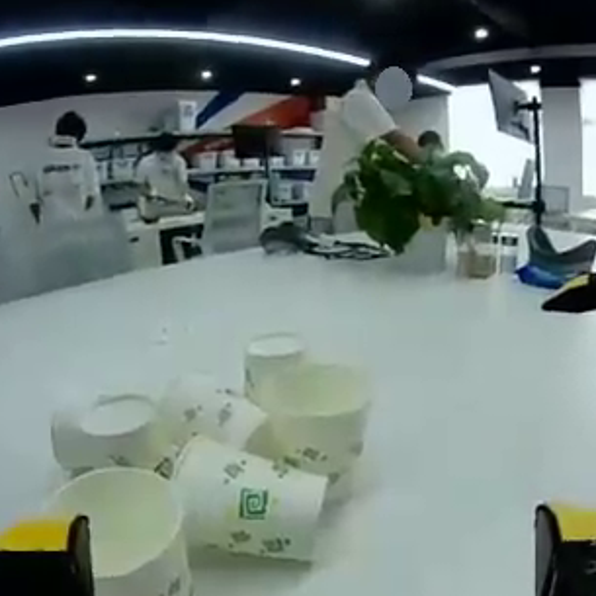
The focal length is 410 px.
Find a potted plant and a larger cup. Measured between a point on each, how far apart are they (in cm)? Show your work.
Potted plant: at (399, 196), depth ≈ 82.8 cm
Larger cup: at (315, 403), depth ≈ 26.4 cm
Offset across the image ≈ 36.8 cm
Depth offset = 82.8 − 26.4 = 56.4 cm
Distance = √(offset across the image² + depth offset²) = √(36.8² + 56.4²) = 67.3 cm
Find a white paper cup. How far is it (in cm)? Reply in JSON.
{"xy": [141, 579], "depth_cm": 13.5}
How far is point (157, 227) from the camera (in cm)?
289.1
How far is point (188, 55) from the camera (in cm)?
436.2
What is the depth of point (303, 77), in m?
5.616
